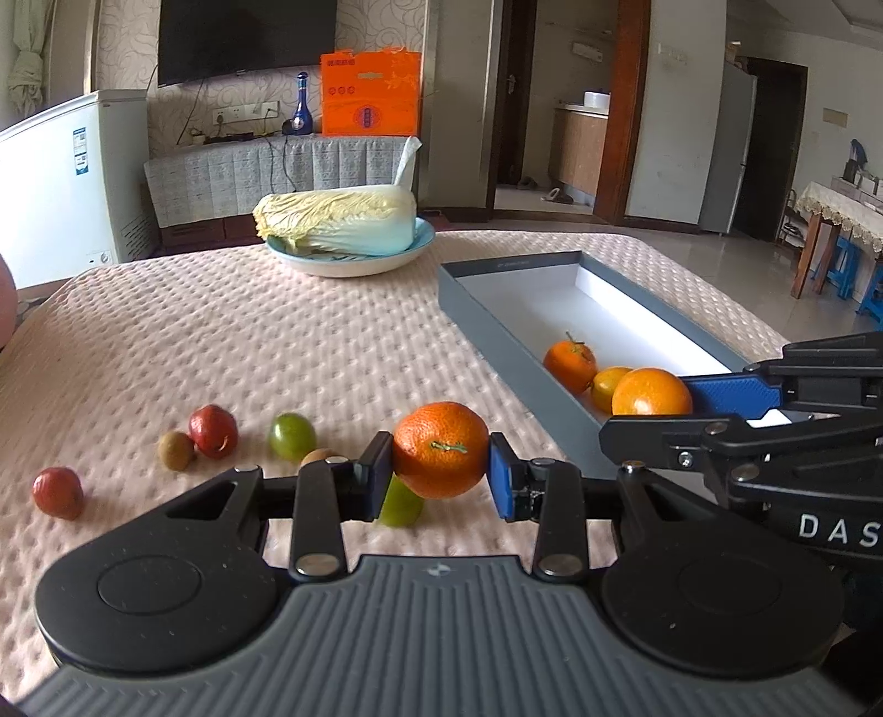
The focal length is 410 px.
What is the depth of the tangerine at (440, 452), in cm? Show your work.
Real size ~ 3.5 cm
Opposite edges: (440, 402), (440, 498)
Apparent size = 498 - 402 = 96 px
Distance from the camera = focal length * real size / apparent size = 410 * 3.5 / 96 = 14.9 cm
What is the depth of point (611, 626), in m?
0.045
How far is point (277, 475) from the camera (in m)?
0.215
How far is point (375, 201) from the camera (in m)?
0.440
